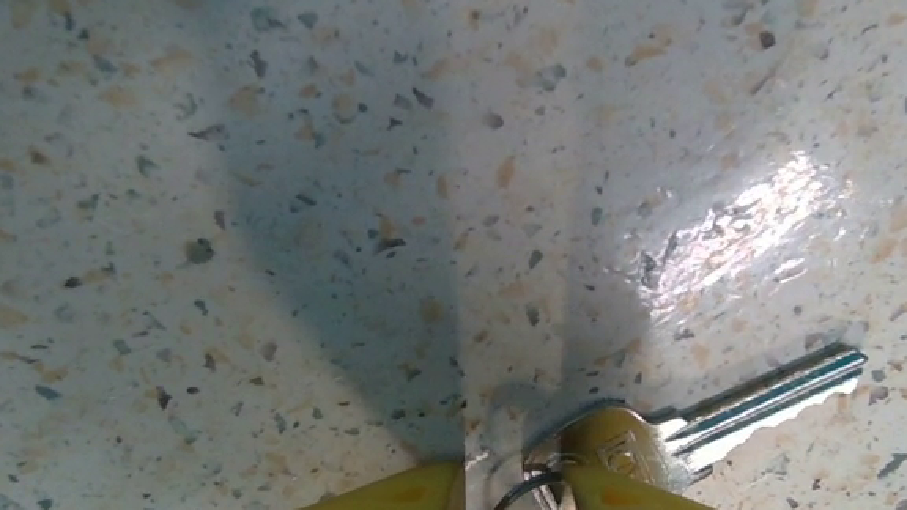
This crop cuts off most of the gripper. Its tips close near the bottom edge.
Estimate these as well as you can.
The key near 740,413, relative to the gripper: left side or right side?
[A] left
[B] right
[B]
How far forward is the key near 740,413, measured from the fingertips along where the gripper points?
0.006 m
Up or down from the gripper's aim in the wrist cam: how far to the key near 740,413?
Up: 0.011 m
